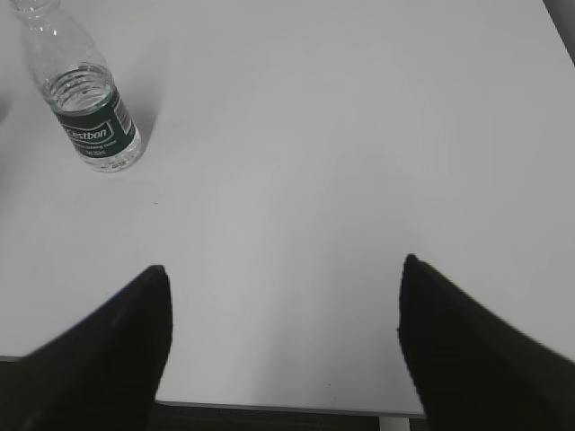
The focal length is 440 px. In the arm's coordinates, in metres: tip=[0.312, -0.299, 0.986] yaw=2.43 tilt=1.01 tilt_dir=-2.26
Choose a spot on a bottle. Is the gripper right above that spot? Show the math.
Bottle: at (70, 74)
Where the gripper would land: (290, 410)
Gap right in the image: about -0.163 m
Gap up in the image: about 0.225 m
Image right, in the arm's axes = (cos(yaw), sin(yaw)) = (cos(2.43), sin(2.43)) = (-0.757, 0.653)
Image up, in the arm's axes = (-sin(yaw), cos(yaw)) = (-0.653, -0.757)
Move = gap right * image right + gap up * image up = -0.163 * (-0.757, 0.653) + 0.225 * (-0.653, -0.757) = (-0.024, -0.277) m
New position = tip + move = (0.312, -0.299) + (-0.024, -0.277) = (0.288, -0.576) m
Length of the move = sqrt((-0.024)^2 + (-0.277)^2) = 0.278 m
Lined up (within 0.02 m)? 0.278 >= 0.02, so no
